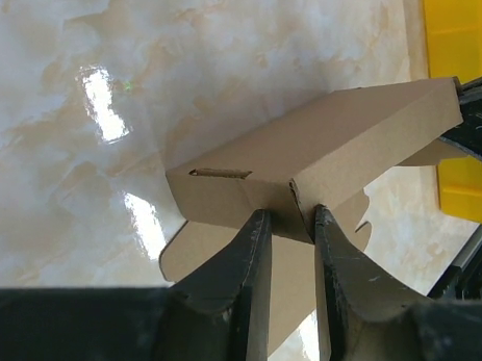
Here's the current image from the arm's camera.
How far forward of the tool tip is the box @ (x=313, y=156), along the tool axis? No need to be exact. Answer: The box @ (x=313, y=156) is 2 centimetres ahead.
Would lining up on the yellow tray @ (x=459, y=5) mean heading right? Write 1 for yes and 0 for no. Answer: 1
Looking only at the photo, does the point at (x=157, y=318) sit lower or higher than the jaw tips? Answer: In the photo, the point at (x=157, y=318) appears lower than the jaw tips.
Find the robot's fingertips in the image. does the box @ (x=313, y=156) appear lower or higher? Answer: The box @ (x=313, y=156) is higher in the image.
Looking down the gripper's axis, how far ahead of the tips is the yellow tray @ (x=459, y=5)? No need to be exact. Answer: Approx. 23 centimetres.
